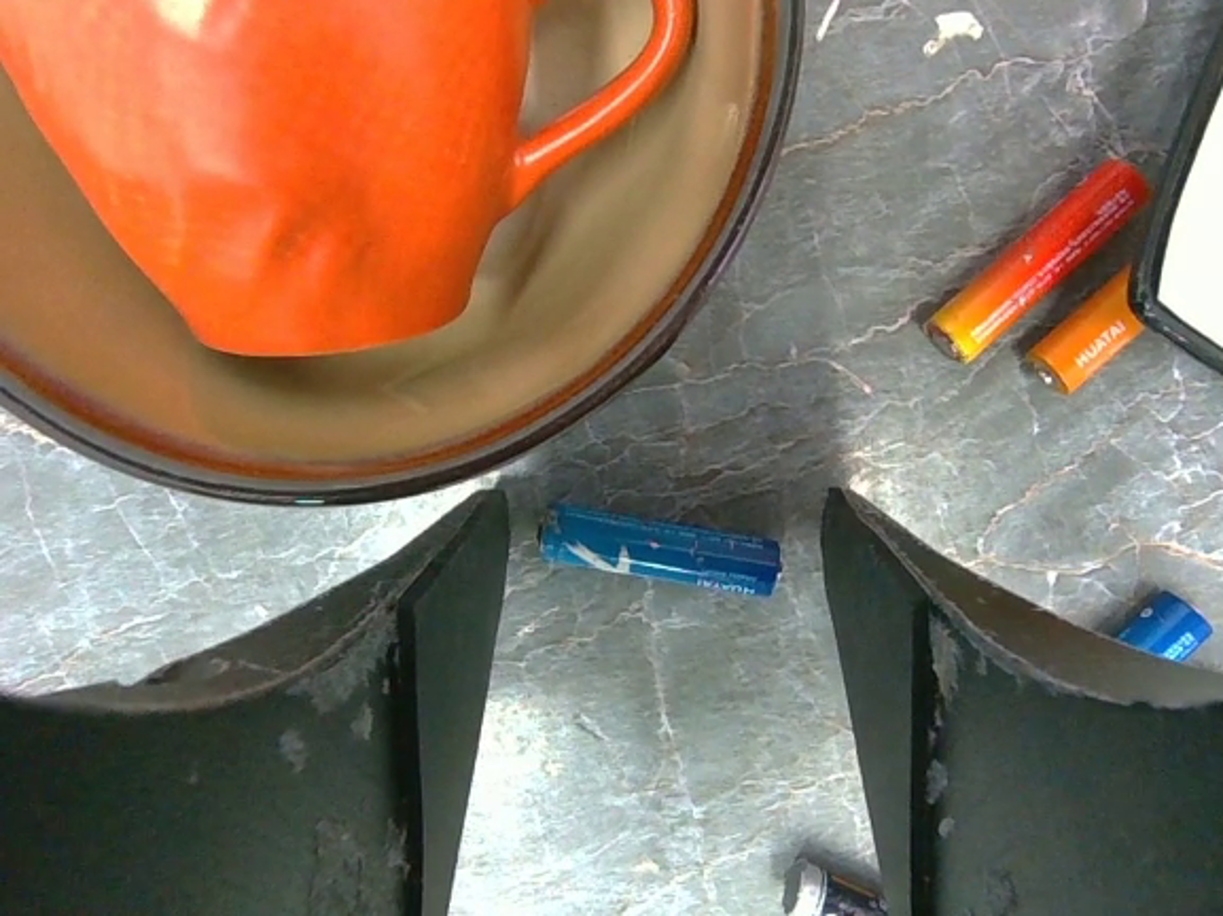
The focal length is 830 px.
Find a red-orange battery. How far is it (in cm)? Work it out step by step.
Pixel: (1039, 259)
Endpoints: (945, 345), (1137, 172)
Size in the image = sqrt((1137 - 945)^2 + (345 - 172)^2) = 258 px
Physical size ≈ 4.3 cm
Depth = focal length * physical size / size in the image = 830 * 4.3 / 258 = 13.8 cm
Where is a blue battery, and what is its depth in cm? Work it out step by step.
Pixel: (660, 550)
Endpoints: (539, 530), (781, 571)
Size in the image = sqrt((781 - 539)^2 + (571 - 530)^2) = 245 px
Physical size ≈ 4.4 cm
Depth = focal length * physical size / size in the image = 830 * 4.4 / 245 = 14.9 cm
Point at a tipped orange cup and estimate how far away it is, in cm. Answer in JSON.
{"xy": [299, 115], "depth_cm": 8.8}
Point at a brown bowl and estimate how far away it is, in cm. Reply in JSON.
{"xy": [615, 285], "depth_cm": 10.4}
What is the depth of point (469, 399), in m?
0.102
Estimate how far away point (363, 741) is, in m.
0.082
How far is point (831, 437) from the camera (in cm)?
15.2
